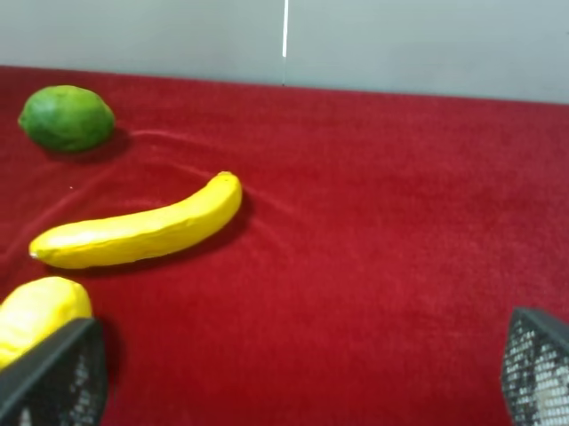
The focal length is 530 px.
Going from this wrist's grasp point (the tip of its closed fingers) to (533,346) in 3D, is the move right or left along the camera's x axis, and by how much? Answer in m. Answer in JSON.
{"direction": "right", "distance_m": 0.046}

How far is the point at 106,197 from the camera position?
0.517 meters

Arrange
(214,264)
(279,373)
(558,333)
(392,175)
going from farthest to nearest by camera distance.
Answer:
(392,175) → (214,264) → (279,373) → (558,333)

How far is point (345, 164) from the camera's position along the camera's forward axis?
0.567 m

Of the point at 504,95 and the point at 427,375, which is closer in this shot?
the point at 427,375

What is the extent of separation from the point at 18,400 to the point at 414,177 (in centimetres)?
51.0

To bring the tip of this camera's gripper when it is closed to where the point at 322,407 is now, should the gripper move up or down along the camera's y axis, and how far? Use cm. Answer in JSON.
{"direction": "down", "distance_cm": 10.5}

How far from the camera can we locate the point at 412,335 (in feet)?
1.396

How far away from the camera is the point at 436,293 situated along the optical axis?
45.5 cm

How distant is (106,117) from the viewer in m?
0.552

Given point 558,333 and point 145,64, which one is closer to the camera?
point 558,333

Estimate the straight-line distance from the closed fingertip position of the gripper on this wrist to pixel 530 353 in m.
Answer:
0.047

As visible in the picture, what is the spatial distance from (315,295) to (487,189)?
0.744ft

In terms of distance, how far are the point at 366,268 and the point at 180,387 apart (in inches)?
7.33

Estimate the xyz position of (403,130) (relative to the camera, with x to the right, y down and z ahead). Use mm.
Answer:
(138, -99, 613)

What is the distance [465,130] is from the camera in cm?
61.7

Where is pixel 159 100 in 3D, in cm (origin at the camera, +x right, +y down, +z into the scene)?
(-14.4, -13.6, 63.2)

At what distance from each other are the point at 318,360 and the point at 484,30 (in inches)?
17.71

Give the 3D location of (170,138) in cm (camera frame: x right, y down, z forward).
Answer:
(-12.2, -8.5, 58.3)

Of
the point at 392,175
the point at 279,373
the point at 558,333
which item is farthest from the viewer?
the point at 392,175

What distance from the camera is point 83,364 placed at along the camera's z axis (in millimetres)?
101

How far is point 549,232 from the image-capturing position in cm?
51.0

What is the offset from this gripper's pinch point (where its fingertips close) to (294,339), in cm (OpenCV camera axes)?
(0.5, 6.5, 29.9)

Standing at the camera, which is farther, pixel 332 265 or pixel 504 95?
pixel 504 95

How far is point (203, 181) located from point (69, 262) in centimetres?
15.3

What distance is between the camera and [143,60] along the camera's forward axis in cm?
67.7

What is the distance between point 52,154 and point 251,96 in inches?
9.18
